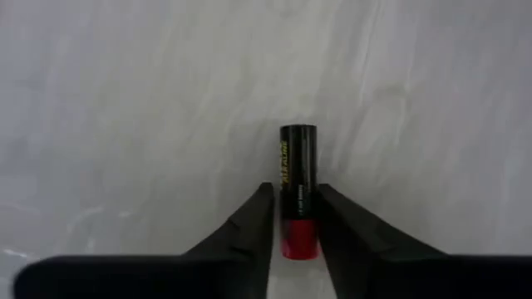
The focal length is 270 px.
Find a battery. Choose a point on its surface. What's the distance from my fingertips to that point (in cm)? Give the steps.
Where the fingertips would meet: at (292, 199), depth: about 11.0 cm
Battery: at (298, 134), depth: about 9.1 cm
Forward = object depth - fingertip depth = 9.1 - 11.0 = -1.9 cm
Right of the fingertips: about 0.0 cm
Down from the fingertips: about -2.5 cm
Straight-line distance = sqrt(forward^2 + right^2 + down^2) = sqrt((-1.9)^2 + 0.0^2 + (-2.5)^2) = 3.1 cm
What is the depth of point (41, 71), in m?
0.100
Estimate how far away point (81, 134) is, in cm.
10.1
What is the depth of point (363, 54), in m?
0.099
